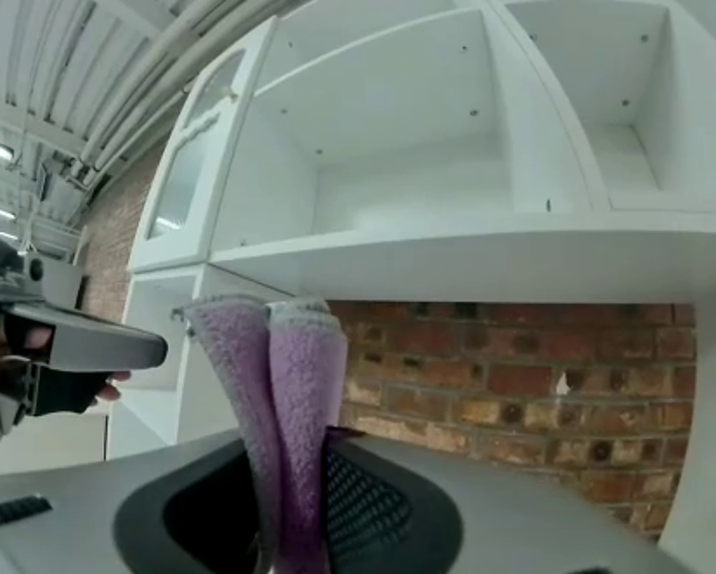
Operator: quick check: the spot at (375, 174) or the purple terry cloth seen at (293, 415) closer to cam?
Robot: the purple terry cloth seen at (293, 415)
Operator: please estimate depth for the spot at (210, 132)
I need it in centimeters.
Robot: roughly 40.9 centimeters
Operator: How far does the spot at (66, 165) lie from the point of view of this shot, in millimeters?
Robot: roughly 1741 millimeters
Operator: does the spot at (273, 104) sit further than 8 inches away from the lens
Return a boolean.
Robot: true
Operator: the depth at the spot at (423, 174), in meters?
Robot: roughly 0.494 meters
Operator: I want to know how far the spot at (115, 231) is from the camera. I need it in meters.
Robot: roughly 1.406 meters
